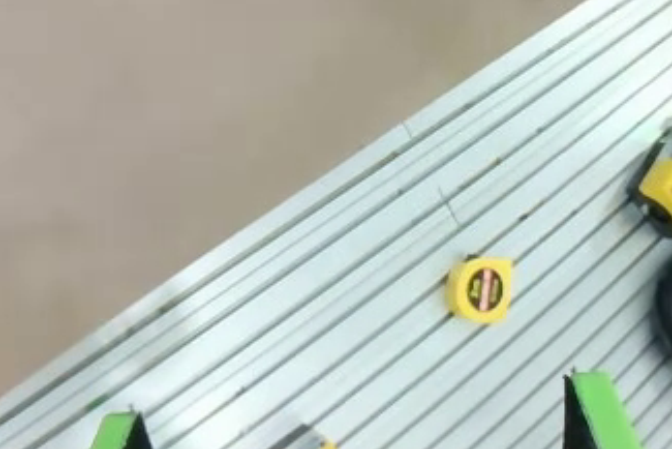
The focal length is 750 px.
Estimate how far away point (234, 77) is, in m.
0.45
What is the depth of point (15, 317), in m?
0.40
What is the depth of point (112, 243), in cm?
42.0
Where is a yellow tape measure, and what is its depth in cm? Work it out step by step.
Pixel: (480, 286)
Edge pixels: (477, 257), (477, 321)
Span in pixels = 321 − 257 = 64 px
Physical span ≈ 5.7 cm
Depth = focal length × physical span ÷ span in pixels = 750 × 5.7 ÷ 64 = 66.8 cm
